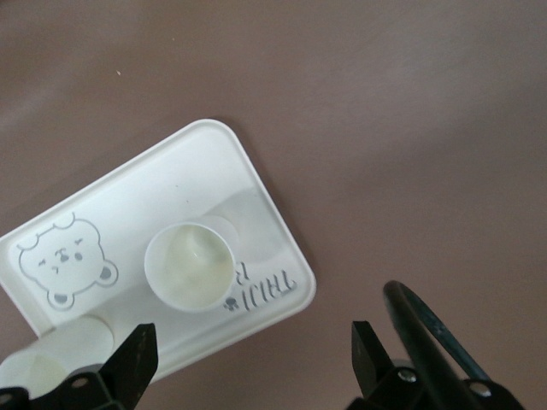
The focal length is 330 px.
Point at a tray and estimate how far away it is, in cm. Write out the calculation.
Position in the image: (71, 264)
Opposite edges: (101, 179), (201, 357)
Size in the image = √((201 − 101)² + (357 − 179)²) = 204 px
True size ≈ 22.5 cm
Depth = focal length × true size / size in the image = 330 × 22.5 / 204 = 36.4 cm
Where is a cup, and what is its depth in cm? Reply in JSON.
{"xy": [191, 255], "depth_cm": 35.2}
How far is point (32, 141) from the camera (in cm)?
34.5
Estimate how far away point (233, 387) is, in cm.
38.1
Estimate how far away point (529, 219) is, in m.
0.330
